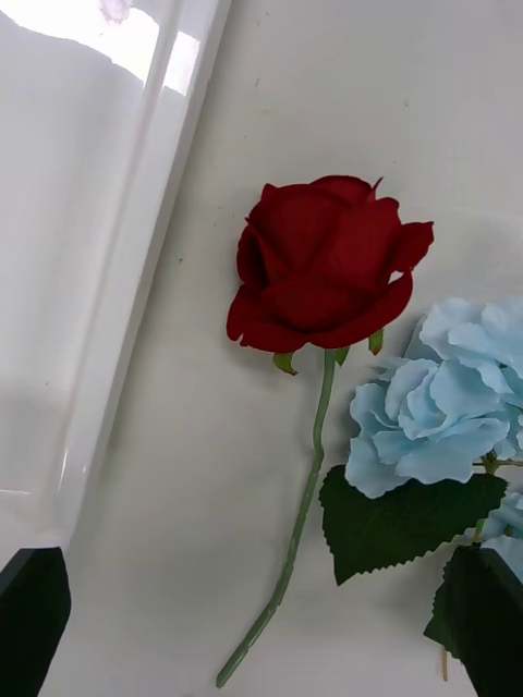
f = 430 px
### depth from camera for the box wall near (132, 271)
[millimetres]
172

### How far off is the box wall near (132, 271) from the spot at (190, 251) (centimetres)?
4.9

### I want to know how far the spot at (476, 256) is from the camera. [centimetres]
25.7

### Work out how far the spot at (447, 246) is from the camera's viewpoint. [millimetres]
250

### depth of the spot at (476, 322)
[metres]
0.226

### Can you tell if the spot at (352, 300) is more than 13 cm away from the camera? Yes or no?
yes

